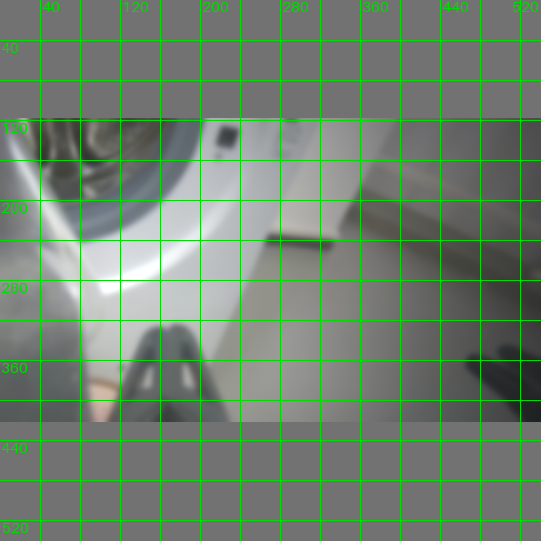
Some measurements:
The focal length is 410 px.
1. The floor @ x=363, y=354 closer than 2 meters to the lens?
yes
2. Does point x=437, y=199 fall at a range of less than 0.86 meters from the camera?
no
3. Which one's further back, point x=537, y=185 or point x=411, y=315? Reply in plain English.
Between point x=537, y=185 and point x=411, y=315, the greater distance from the camera belongs to point x=537, y=185.
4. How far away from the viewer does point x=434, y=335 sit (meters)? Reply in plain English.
From the lens, point x=434, y=335 is about 1.29 meters away.
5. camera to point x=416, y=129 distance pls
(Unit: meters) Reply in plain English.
From the viewpoint of this photo, point x=416, y=129 is 2.02 meters away.
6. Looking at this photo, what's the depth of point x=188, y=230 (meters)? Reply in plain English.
Point x=188, y=230 lies at roughly 0.53 meters from the camera.
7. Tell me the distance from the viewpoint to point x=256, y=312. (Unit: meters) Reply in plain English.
The distance between the camera and point x=256, y=312 comes out to 1.05 meters.
